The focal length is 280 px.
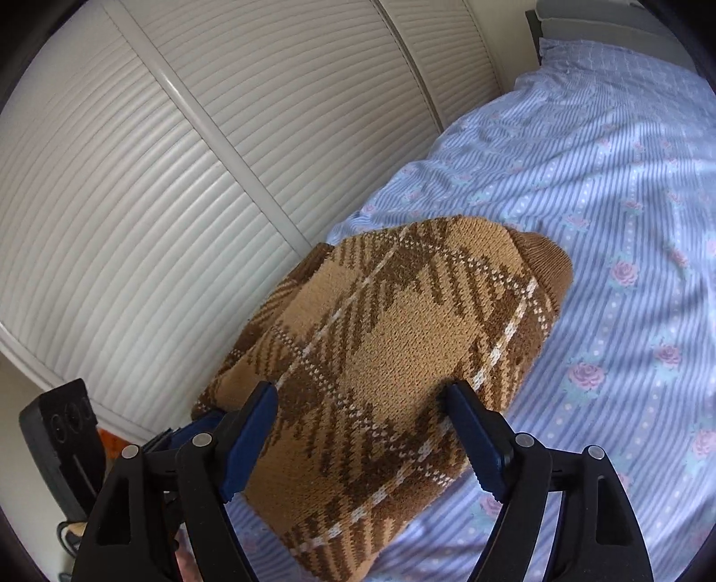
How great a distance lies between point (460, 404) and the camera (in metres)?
0.102

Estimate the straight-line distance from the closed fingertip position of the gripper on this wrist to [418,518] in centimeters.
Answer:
8.5

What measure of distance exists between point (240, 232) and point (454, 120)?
1.069 metres

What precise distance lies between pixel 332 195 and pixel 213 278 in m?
0.438

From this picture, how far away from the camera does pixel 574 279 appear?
14.3cm

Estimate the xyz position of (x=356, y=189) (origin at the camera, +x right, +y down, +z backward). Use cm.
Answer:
(-2.0, -39.5, -86.3)

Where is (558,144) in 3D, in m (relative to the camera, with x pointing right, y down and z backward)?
(0.243, -0.202, -0.232)

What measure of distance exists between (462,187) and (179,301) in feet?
2.357

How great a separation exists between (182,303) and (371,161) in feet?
2.462

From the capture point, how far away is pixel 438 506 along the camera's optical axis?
0.381 ft

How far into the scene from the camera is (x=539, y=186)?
21.2cm

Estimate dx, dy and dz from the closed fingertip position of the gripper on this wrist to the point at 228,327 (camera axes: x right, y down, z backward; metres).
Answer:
(-0.397, 0.020, -0.615)

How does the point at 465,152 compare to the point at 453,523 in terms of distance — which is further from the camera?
the point at 465,152

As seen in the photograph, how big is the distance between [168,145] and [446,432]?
80.1 centimetres

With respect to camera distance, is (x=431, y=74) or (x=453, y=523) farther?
(x=431, y=74)

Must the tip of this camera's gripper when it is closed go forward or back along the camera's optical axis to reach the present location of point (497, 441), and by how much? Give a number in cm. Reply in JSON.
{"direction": "back", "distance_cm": 5.6}

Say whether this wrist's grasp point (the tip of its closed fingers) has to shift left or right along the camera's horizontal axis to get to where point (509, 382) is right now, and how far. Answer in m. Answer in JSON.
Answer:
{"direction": "right", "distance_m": 0.071}

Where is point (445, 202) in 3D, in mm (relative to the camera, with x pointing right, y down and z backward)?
(87, -112, -268)

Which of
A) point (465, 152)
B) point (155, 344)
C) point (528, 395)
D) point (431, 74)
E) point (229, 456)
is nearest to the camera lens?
point (229, 456)

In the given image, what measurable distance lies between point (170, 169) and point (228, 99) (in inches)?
9.60

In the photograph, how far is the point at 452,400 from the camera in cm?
11.1

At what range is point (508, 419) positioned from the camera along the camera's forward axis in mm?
126

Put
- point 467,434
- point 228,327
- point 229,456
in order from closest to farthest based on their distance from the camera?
point 229,456
point 467,434
point 228,327

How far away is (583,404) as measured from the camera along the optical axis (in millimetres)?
105

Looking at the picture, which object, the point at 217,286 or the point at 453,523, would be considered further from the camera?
the point at 217,286

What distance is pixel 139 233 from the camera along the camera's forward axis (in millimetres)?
516

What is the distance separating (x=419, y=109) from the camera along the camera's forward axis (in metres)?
0.883
